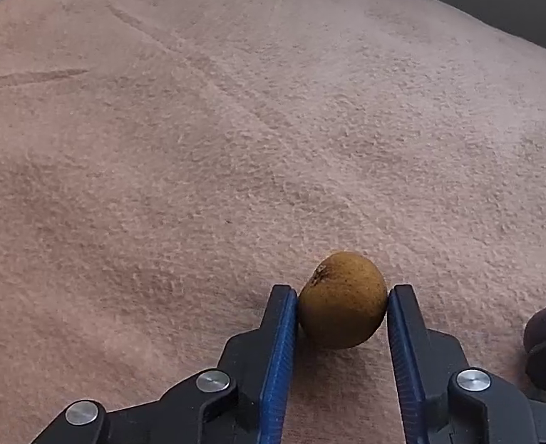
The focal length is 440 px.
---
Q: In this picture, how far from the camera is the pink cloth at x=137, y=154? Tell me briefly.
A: Roughly 0.165 metres.
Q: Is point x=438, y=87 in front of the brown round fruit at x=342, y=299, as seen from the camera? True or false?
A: False.
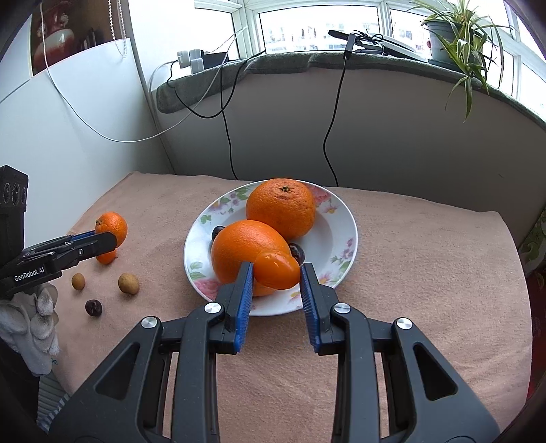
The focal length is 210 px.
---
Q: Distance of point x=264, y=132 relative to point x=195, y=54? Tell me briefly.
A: Best guess: 0.299 metres.
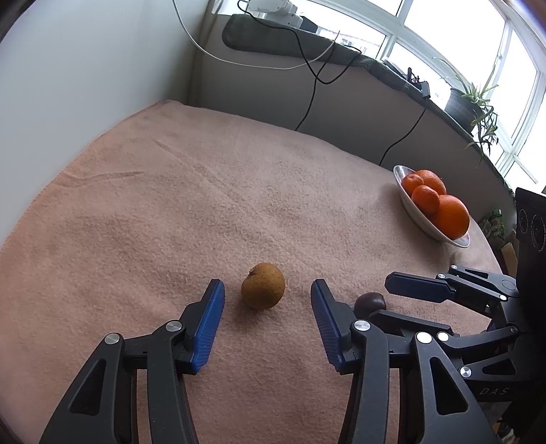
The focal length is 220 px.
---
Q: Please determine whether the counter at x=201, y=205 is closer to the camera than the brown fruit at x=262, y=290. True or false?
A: False.
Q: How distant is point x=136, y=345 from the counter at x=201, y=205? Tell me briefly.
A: Roughly 0.126 metres.
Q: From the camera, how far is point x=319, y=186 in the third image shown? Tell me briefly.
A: 0.248 metres, roughly.
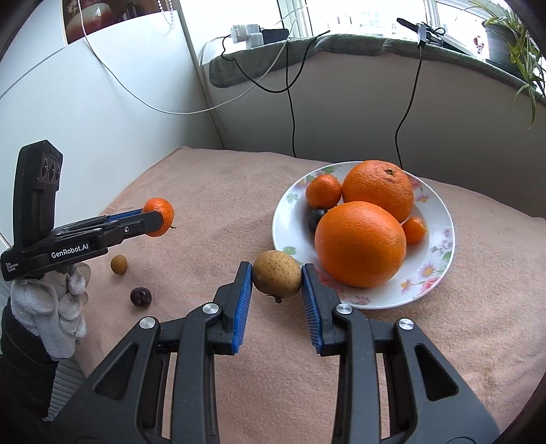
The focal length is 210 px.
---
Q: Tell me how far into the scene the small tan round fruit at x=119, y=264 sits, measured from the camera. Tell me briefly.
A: It's about 0.223 metres away.
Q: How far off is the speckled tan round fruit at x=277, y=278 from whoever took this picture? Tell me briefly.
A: Somewhere near 0.108 metres.
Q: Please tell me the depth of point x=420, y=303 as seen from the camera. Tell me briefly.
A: The depth is 0.139 metres.
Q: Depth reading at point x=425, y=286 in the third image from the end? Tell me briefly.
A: The depth is 0.165 metres.
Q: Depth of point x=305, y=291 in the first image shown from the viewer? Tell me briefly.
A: Estimated at 0.121 metres.
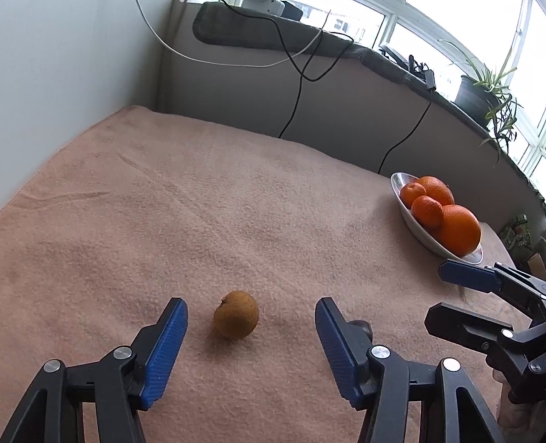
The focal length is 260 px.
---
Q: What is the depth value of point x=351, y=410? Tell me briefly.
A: Roughly 0.120 metres.
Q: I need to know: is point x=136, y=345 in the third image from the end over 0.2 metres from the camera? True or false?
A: False.
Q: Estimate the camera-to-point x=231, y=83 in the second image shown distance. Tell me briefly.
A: Close to 0.369 metres.
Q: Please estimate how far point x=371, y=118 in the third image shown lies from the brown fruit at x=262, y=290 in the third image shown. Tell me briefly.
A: Just about 0.495 metres.
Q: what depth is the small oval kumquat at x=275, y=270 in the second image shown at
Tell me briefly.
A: I'd say 0.113 metres.
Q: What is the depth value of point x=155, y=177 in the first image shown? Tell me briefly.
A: 0.159 metres.
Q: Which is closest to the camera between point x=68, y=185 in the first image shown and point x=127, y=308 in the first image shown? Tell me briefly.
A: That's point x=127, y=308 in the first image shown.
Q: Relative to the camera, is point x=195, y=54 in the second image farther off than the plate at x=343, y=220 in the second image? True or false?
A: True.
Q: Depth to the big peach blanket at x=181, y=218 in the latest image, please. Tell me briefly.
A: It's roughly 0.197 metres from the lens.
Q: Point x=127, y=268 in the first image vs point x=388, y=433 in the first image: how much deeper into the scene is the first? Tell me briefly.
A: The gap is 0.020 metres.
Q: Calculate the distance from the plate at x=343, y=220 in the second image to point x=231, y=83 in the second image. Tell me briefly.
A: Estimated: 0.359 metres.
